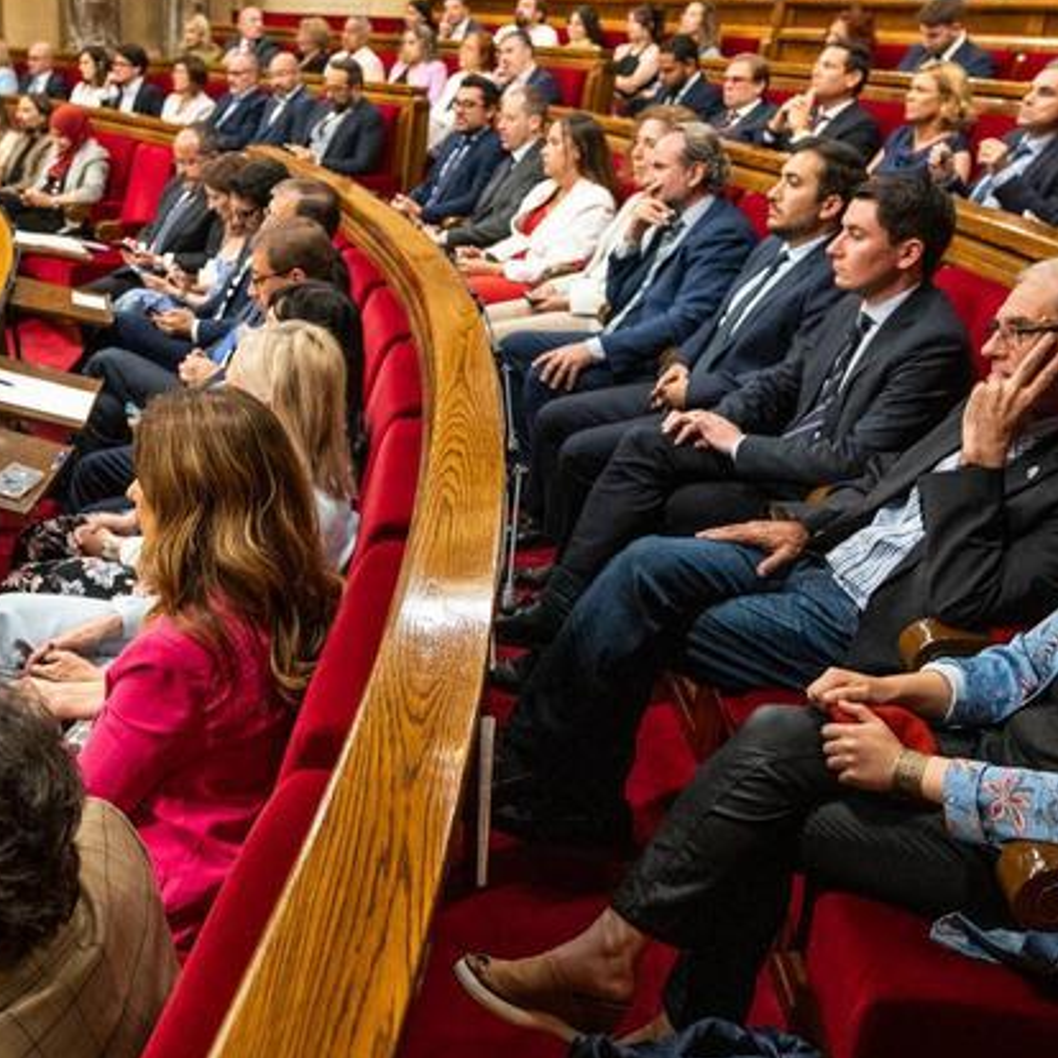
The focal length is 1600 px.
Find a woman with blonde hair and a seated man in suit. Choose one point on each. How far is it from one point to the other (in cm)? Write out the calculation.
Woman with blonde hair: pixel (205, 640), depth ≈ 188.1 cm
Seated man in suit: pixel (857, 553), depth ≈ 243.7 cm
Offset in the image plane ≈ 95.2 cm
Depth offset = 243.7 - 188.1 = 55.6 cm
Distance = sqrt(offset in the image plane^2 + depth offset^2) = sqrt(95.2^2 + 55.6^2) = 110.2 cm
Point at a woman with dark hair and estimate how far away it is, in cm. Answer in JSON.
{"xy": [1026, 727], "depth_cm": 188.4}
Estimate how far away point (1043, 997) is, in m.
1.698
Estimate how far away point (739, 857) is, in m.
1.911
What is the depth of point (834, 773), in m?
1.868
